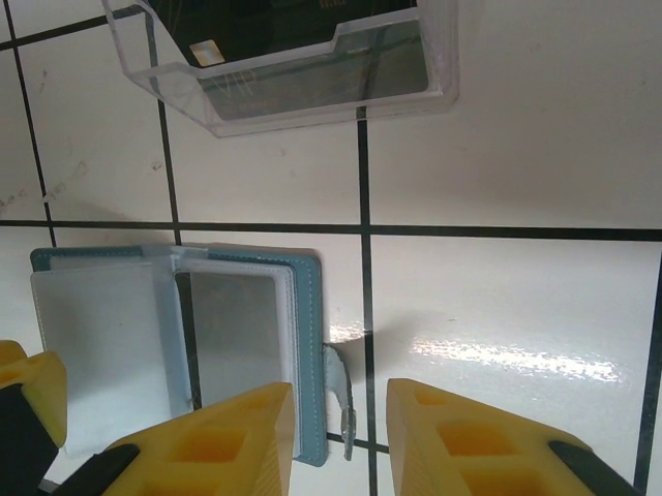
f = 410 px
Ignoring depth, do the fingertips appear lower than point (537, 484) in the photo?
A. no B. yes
A.
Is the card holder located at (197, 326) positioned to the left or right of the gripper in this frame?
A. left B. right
A.
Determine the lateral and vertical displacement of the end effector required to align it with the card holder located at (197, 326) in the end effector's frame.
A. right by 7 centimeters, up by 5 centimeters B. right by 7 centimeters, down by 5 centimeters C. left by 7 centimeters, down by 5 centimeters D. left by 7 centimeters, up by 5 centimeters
C.
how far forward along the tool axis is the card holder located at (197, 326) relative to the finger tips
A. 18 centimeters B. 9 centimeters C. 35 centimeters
B.
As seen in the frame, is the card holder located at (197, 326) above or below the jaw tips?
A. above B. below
A.
